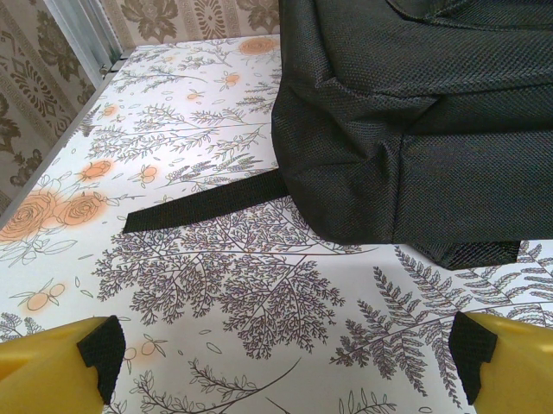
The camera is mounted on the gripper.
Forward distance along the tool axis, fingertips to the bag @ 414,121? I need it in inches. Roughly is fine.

2

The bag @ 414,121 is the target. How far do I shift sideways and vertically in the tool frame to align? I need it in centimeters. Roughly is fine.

right by 5, up by 5

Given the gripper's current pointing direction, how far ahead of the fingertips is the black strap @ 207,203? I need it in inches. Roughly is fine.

5

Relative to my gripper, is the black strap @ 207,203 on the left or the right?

left

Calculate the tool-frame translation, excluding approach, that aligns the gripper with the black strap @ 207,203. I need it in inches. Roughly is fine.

left by 2, down by 1

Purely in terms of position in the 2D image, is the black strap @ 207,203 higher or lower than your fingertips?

higher

